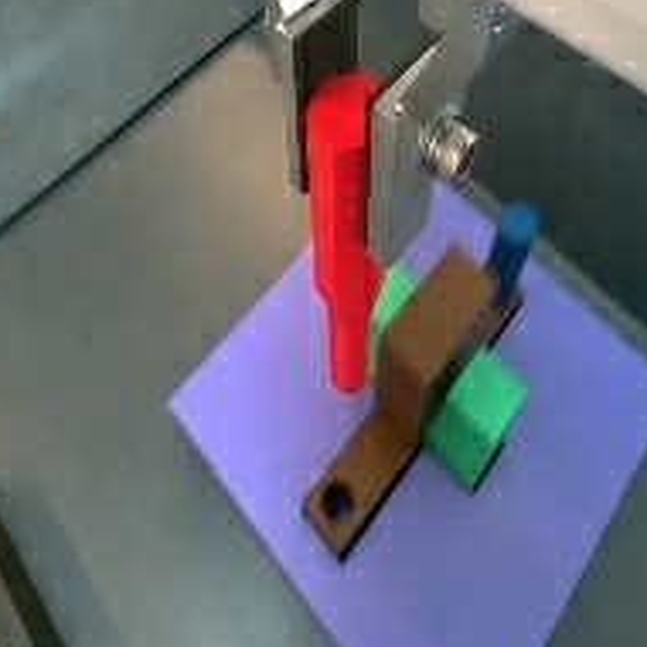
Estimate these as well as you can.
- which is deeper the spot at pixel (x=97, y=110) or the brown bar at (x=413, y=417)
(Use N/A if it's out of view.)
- The spot at pixel (x=97, y=110).
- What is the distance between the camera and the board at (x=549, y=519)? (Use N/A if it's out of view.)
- 30.6 cm.
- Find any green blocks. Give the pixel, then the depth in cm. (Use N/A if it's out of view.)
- (x=475, y=417), 27.3 cm
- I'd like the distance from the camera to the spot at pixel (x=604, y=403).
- 33.1 cm.
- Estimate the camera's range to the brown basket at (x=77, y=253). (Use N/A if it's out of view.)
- N/A
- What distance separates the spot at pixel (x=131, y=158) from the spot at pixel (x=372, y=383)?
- 29.6 cm.
